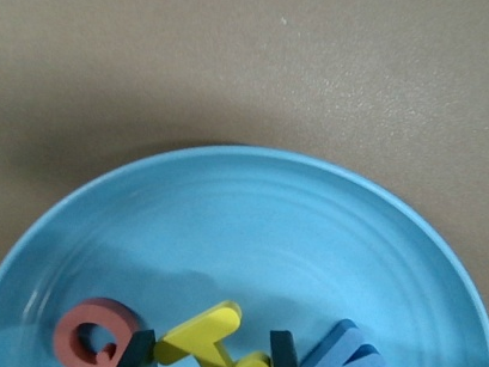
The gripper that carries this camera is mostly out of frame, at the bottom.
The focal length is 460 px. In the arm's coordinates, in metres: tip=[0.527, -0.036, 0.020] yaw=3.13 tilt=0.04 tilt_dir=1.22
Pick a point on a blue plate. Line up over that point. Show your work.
Blue plate: at (286, 234)
Going straight down, the gripper lands at: (212, 354)
Gap right in the image ~ 0.028 m
Gap up in the image ~ 0.037 m
Image right, in the arm's axes = (cos(yaw), sin(yaw)) = (cos(3.13), sin(3.13)) = (-1.000, 0.012)
Image up, in the arm's axes = (-sin(yaw), cos(yaw)) = (-0.012, -1.000)
Move = gap right * image right + gap up * image up = 0.028 * (-1.000, 0.012) + 0.037 * (-0.012, -1.000) = (-0.028, -0.037) m
New position = tip + move = (0.527, -0.036) + (-0.028, -0.037) = (0.499, -0.073) m
Length of the move = sqrt((-0.028)**2 + (-0.037)**2) = 0.046 m
Lined up before the move (within 0.02 m)? 0.046 >= 0.02, so no
